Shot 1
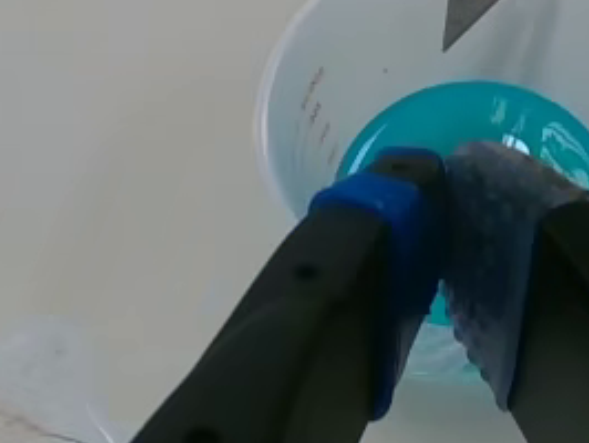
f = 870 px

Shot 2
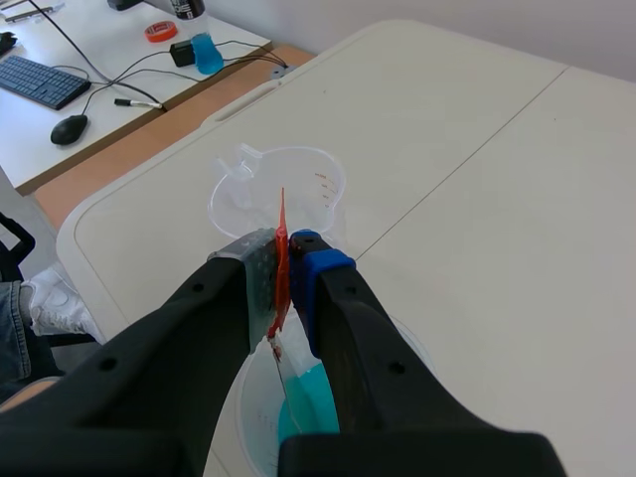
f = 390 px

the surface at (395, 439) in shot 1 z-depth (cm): 24.1
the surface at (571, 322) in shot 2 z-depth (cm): 26.9
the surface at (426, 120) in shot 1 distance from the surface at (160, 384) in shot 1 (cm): 10.7
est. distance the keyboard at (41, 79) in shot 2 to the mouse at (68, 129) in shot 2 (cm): 33.1
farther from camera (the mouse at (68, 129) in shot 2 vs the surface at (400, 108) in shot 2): mouse at (68, 129) in shot 2
